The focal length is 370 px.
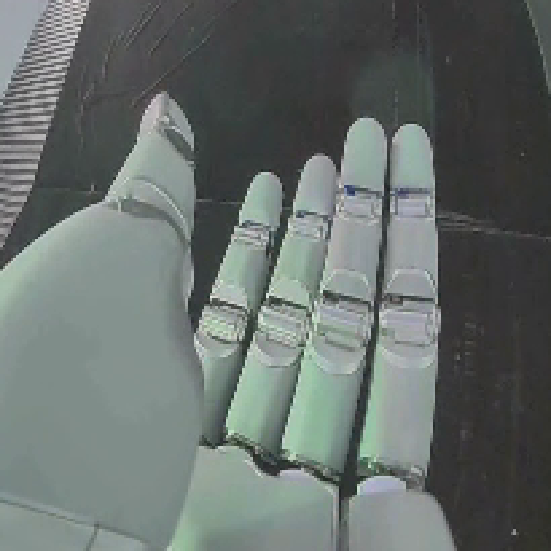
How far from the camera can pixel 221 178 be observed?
816mm

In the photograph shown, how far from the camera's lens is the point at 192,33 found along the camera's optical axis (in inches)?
37.89

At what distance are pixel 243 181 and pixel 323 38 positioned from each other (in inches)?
14.90

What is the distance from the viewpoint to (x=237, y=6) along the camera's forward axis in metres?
0.955

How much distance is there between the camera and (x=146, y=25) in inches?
40.02

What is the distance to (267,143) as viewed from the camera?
2.686 feet

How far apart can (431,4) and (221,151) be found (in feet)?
2.098

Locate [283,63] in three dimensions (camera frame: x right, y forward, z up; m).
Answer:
(0.039, 0.870, 0.420)

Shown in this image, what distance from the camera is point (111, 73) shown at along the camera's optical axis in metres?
0.992

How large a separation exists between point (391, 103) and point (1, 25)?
184.8 cm

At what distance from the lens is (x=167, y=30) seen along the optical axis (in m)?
0.989

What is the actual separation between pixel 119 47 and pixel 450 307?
3.608 ft

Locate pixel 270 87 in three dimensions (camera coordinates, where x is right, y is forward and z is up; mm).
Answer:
(1, 858, 364)

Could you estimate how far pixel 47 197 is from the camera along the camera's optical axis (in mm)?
916

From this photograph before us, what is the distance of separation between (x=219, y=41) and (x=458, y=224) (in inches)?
27.87

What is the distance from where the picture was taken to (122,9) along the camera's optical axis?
107.2cm

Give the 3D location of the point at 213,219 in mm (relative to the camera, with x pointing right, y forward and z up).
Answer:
(-134, 793, 99)

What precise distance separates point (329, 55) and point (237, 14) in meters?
0.300
